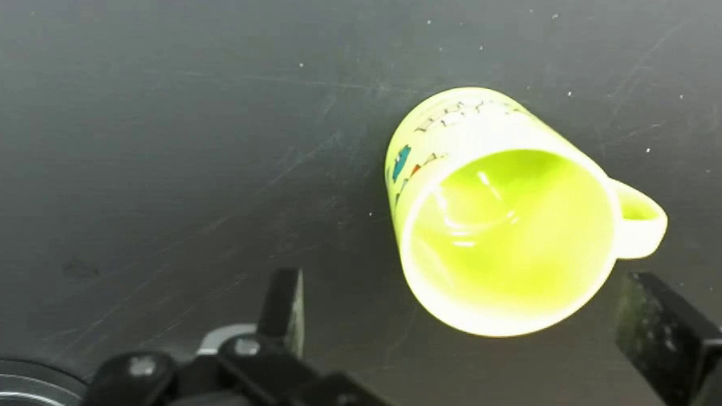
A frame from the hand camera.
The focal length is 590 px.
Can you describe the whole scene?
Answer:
A bright yellow-green mug with a printed design sits on a dark, scuffed surface dotted with small pale specks. Its open end faces the camera and its handle points to the right. Dark, blurry gripper parts show along the bottom edge and at the lower right.
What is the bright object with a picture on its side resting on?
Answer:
A dark, scratched surface
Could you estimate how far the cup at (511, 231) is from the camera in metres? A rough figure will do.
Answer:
0.30 meters
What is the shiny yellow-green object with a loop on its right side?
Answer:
It is a mug with a printed design on its outside.
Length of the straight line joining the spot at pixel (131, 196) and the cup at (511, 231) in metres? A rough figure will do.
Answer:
0.20 meters
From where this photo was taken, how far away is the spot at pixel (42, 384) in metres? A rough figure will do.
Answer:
0.35 meters
